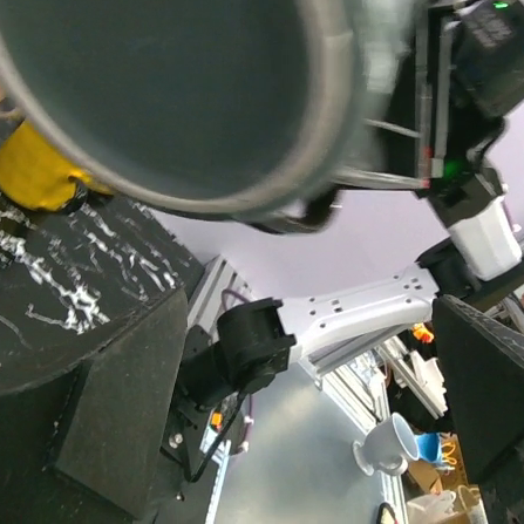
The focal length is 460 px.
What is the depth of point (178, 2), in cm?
7.5
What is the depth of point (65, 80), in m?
0.084
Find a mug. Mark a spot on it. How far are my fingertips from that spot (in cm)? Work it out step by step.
Where the fingertips would meet: pixel (311, 306), depth: about 14.9 cm
Mug: pixel (387, 450), depth: about 78.9 cm
Ahead = object depth - fingertip depth = 78.9 - 14.9 = 64.0 cm
Right of the fingertips: about 12.4 cm
Down from the fingertips: about 33.4 cm
Total distance = sqrt(ahead^2 + right^2 + down^2) = sqrt(64.0^2 + 12.4^2 + 33.4^2) = 73.2 cm
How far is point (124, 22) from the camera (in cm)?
7.8
